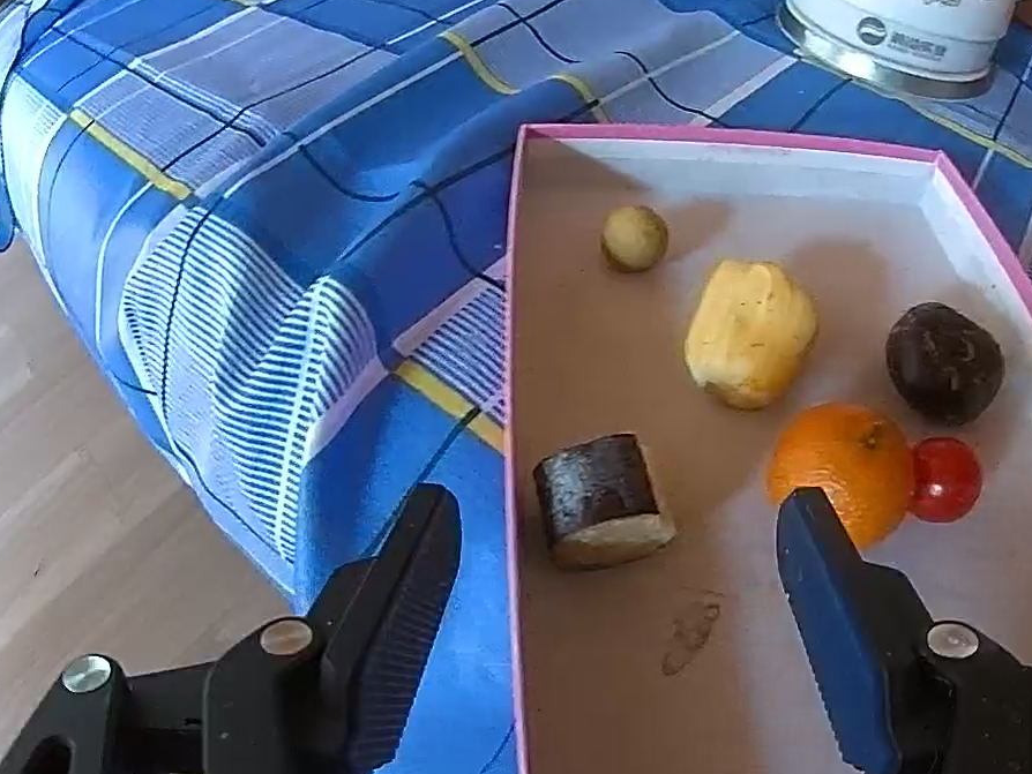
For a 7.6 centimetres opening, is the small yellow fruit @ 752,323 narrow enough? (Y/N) Y
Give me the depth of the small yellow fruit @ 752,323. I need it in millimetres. 211 millimetres
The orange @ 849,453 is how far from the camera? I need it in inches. 6.7 inches
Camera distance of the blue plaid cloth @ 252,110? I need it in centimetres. 31.3 centimetres
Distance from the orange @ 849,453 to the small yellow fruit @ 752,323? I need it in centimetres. 5.5 centimetres
